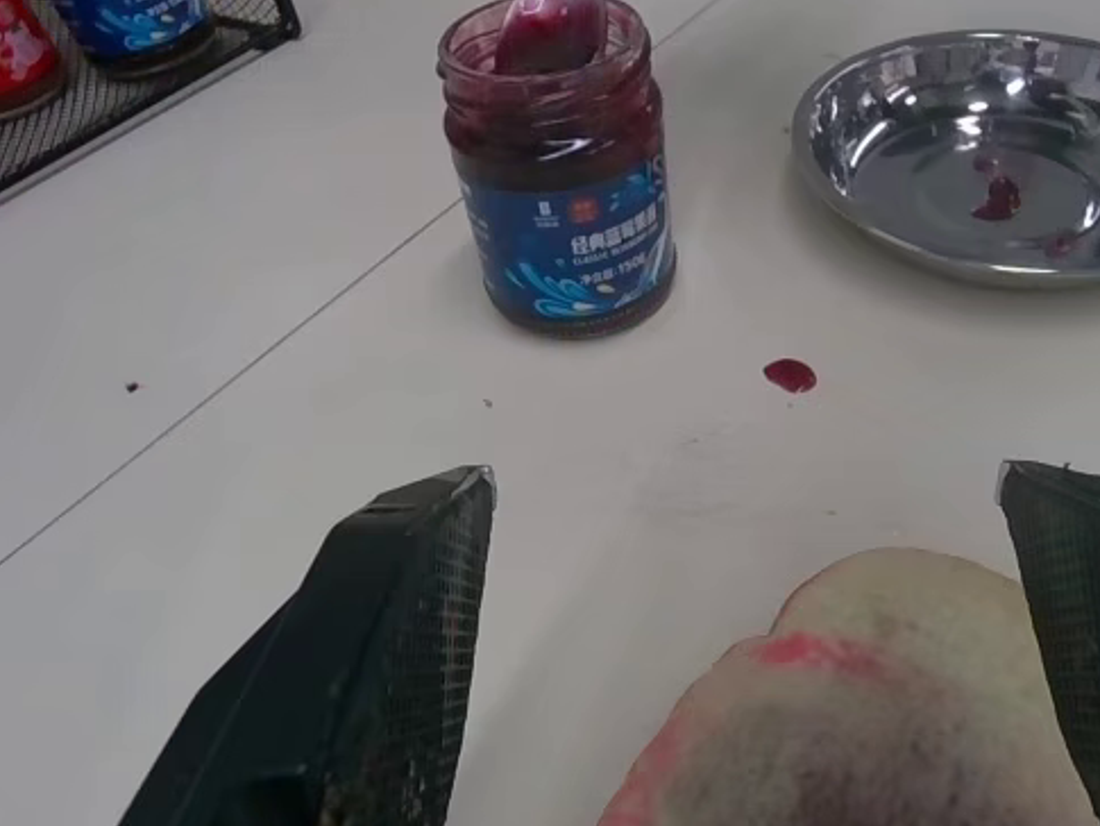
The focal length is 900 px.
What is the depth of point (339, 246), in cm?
31.1
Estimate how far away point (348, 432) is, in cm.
25.1
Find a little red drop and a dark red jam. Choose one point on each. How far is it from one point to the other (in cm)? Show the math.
Little red drop: at (790, 373), depth ≈ 25.2 cm
Dark red jam: at (556, 171), depth ≈ 22.3 cm
Gap across the image ≈ 7.9 cm
Depth gap = 25.2 − 22.3 = 2.9 cm
Total distance = √(gap across the image² + depth gap²) = √(7.9² + 2.9²) = 8.4 cm
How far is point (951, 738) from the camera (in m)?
0.165
